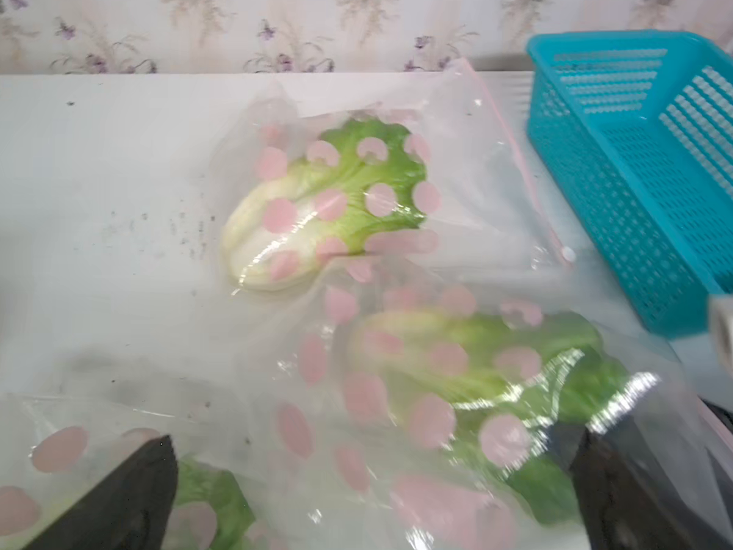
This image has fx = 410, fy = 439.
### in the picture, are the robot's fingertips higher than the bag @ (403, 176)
No.

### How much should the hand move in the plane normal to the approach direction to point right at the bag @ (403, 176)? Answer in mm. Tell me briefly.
Go 21 mm to the right and 31 mm down.

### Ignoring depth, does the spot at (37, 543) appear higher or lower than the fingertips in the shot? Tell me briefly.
The spot at (37, 543) is lower in the shot.

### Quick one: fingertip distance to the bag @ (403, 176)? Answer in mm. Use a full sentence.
The Euclidean distance from the gripper fingertips to the bag @ (403, 176) is 258 mm.

